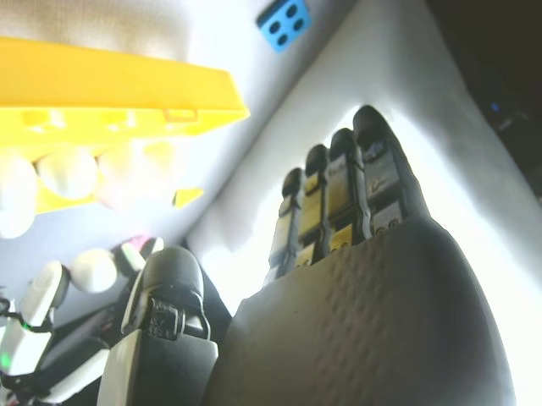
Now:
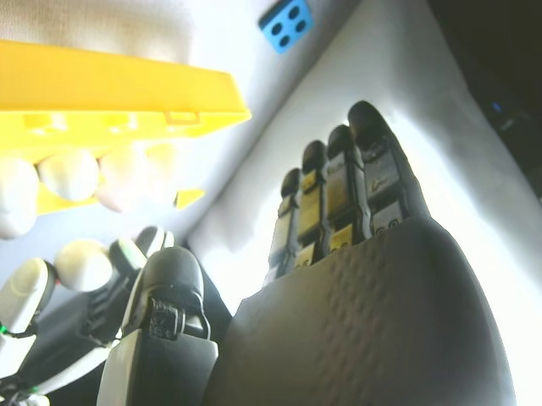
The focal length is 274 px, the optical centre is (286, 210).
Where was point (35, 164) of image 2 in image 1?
[34, 162]
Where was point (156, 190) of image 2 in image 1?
[154, 189]
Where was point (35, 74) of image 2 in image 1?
[32, 70]
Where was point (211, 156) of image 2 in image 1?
[210, 154]
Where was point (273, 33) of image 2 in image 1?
[271, 31]
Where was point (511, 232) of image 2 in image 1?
[510, 230]
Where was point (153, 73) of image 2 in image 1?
[151, 70]
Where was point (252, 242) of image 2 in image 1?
[251, 241]
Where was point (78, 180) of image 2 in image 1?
[76, 178]
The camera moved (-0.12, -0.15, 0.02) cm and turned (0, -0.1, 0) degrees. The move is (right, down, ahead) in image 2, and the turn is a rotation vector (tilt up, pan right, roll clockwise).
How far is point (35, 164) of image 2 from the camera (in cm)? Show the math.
In image 1: (34, 162)
Lens distortion: small
Without the rotation = (34, 162) rotated by (0, 0.1, 0) degrees = (35, 162)
Disparity in y = 162 − 164 = -2 px, too small to triangulate
Estimated depth ≈ 19.2 cm
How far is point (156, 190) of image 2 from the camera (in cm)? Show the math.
In image 1: (154, 189)
Lens distortion: small
Without the rotation = (154, 189) rotated by (0, 0.1, 0) degrees = (155, 189)
Disparity in x = 155 − 156 = -1 px, too small to triangulate
Estimated depth ≈ 26.4 cm
